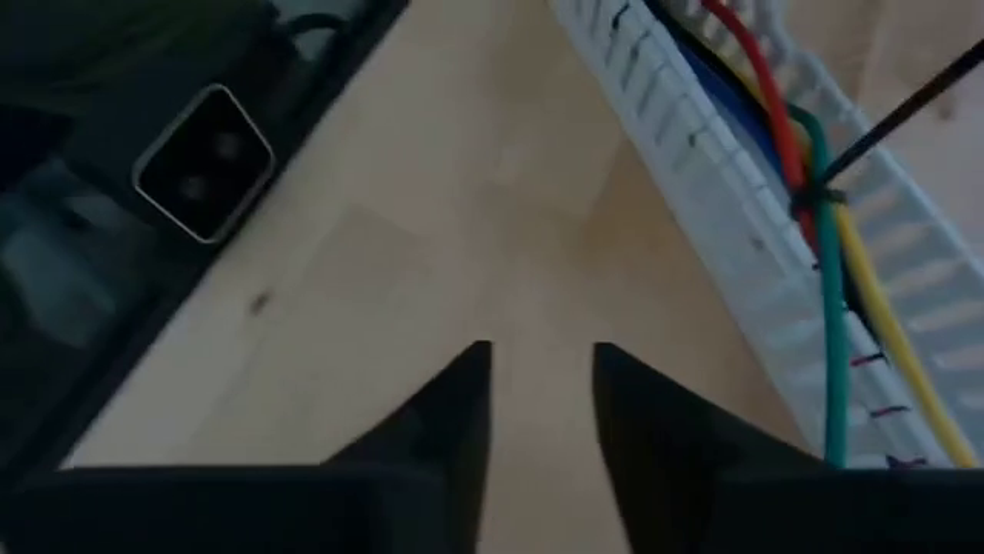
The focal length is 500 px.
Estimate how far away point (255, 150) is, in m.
0.179
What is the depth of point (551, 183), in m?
0.206
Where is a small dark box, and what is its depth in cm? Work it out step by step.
Pixel: (202, 162)
Edge pixels: (166, 215), (251, 118)
Size in the image = sqrt((251 - 166)**2 + (215 - 118)**2) = 129 px
True size ~ 4.3 cm
Depth = focal length * true size / size in the image = 500 * 4.3 / 129 = 16.7 cm
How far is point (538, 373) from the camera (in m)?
0.179
